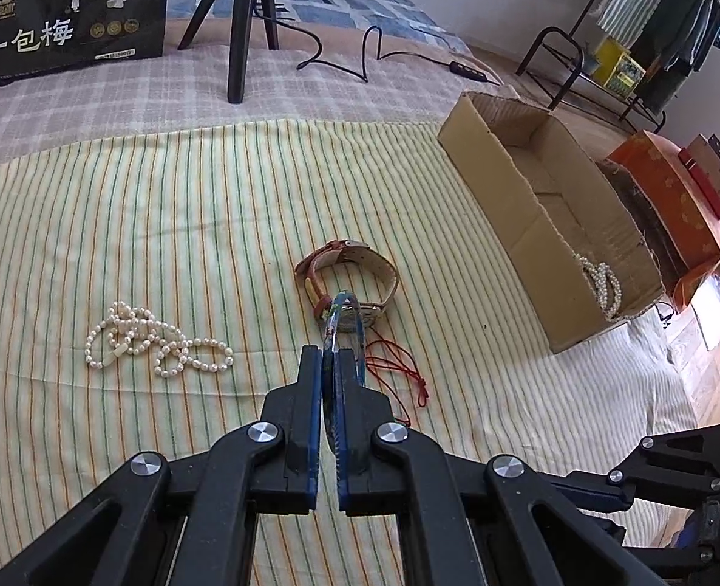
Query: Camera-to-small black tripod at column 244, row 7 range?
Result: 26.0 centimeters
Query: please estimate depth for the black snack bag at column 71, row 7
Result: 20.5 centimeters
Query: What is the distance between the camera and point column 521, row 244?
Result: 29.5 centimeters
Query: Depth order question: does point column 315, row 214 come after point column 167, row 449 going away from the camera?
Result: Yes
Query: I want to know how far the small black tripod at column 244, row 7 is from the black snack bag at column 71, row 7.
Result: 19.3 centimeters
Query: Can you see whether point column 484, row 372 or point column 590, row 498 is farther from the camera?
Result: Point column 484, row 372
